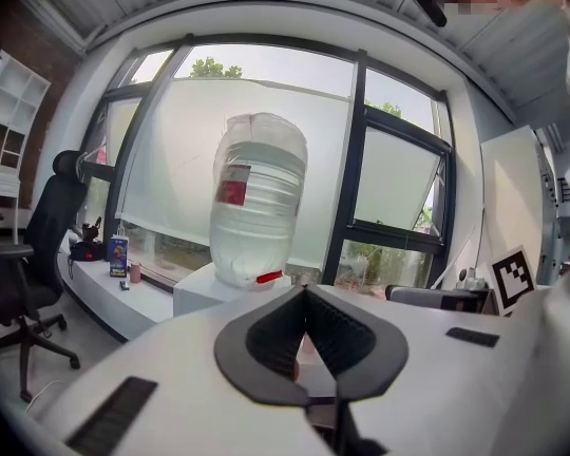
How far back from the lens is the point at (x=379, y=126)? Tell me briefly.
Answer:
About 871 mm from the camera.
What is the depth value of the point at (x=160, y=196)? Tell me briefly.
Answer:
Somewhere near 978 mm.
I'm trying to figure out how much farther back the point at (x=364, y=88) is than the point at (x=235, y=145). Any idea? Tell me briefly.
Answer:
About 427 mm further away.
